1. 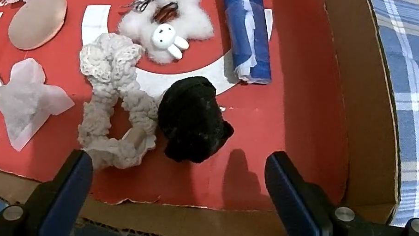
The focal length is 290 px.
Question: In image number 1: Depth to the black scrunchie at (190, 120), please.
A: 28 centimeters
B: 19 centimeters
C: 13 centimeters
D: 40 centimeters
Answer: C

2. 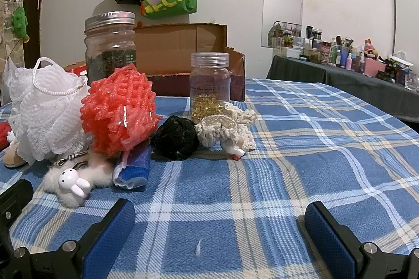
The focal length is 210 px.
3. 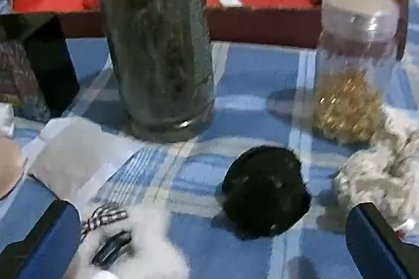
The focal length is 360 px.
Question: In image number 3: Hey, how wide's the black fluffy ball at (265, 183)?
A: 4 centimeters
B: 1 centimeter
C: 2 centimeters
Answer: A

